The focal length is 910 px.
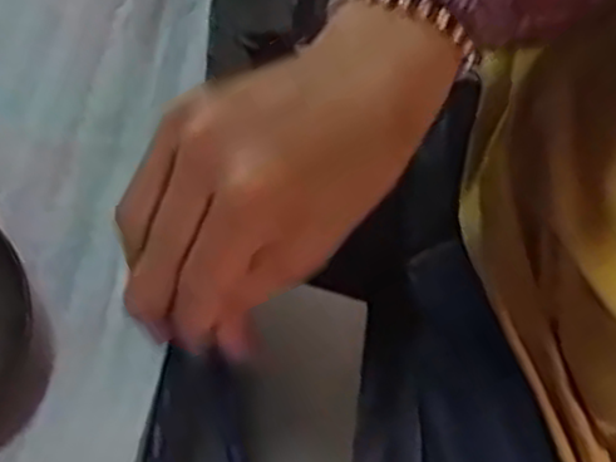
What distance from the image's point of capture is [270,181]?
0.27m

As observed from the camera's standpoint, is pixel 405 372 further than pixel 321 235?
Yes

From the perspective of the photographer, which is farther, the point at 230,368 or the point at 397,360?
the point at 397,360

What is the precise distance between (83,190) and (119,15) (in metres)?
0.09

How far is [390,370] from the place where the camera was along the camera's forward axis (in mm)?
455

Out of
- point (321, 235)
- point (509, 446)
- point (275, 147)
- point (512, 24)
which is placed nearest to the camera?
point (275, 147)

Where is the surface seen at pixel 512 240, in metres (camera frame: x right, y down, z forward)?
(0.102, 0.005, 0.471)

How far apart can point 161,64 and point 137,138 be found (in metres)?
0.04

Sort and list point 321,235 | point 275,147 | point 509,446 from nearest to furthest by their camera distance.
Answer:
point 275,147, point 321,235, point 509,446

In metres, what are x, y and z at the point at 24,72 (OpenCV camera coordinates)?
(-0.122, -0.069, 0.387)

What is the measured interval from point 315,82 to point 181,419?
0.13 m

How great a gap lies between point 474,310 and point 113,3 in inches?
9.30

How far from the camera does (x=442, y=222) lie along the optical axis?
487 millimetres

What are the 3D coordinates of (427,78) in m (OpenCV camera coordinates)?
(0.040, -0.051, 0.318)

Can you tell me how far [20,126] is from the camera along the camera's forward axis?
1.244 feet

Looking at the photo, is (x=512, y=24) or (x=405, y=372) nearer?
(x=512, y=24)

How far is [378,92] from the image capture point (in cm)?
30.6

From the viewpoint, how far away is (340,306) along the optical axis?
372mm

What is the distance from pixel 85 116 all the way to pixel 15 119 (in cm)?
3.0

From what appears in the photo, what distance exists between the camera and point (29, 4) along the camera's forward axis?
0.40 meters

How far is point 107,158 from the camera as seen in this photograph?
0.38m

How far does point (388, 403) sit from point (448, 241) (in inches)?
3.71

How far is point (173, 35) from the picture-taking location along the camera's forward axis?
0.41m
